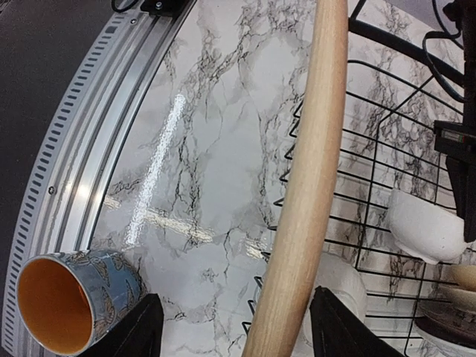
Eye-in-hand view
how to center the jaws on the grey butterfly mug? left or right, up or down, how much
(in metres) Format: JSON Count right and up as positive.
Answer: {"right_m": -0.177, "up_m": -0.133}
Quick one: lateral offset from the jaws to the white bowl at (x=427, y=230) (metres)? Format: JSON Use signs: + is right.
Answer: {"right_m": 0.171}
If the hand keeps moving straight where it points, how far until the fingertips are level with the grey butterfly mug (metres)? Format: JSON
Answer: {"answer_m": 0.084}
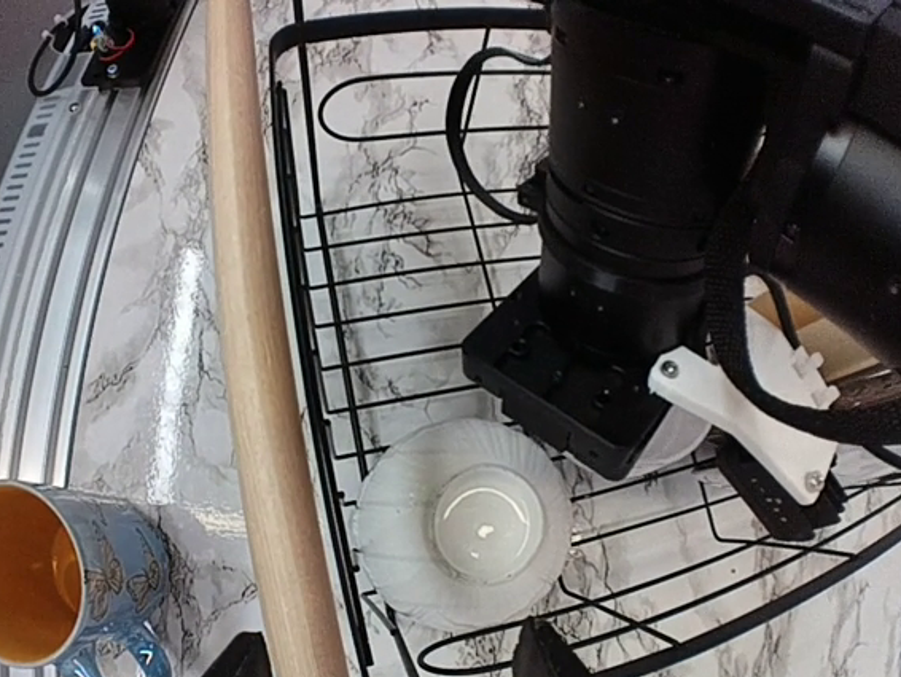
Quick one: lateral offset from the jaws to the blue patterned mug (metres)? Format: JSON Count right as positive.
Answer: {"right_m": -0.200}
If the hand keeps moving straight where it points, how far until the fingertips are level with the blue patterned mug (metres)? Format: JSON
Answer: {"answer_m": 0.136}
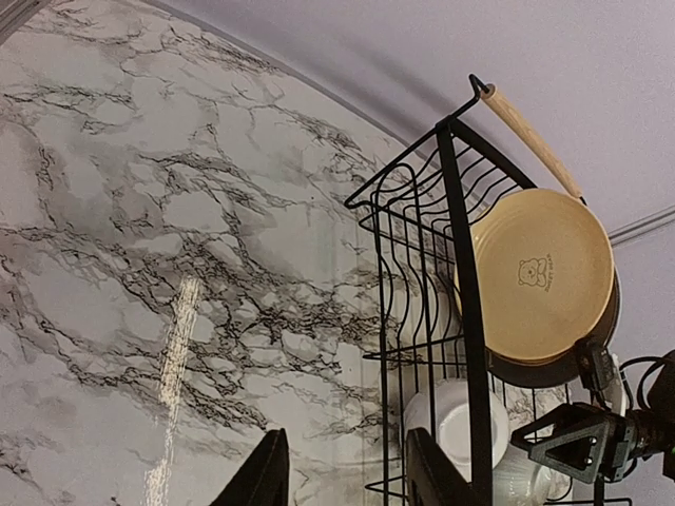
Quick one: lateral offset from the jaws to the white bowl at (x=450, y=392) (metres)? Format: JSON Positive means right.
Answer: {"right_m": 0.102}
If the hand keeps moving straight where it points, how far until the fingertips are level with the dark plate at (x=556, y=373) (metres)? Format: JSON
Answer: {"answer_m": 0.202}
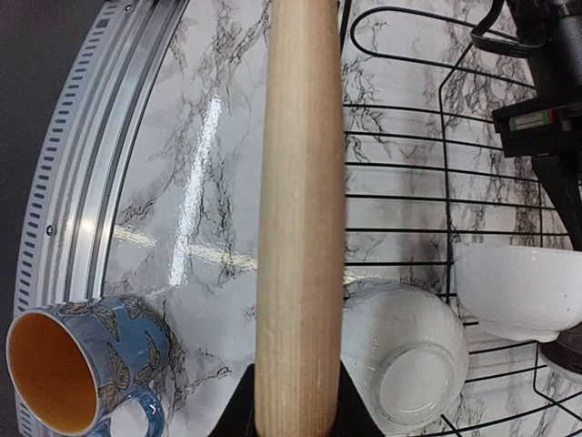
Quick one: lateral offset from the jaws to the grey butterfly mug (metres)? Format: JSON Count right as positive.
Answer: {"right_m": -0.112}
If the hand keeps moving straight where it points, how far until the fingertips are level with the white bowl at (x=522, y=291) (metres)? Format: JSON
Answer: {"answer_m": 0.039}
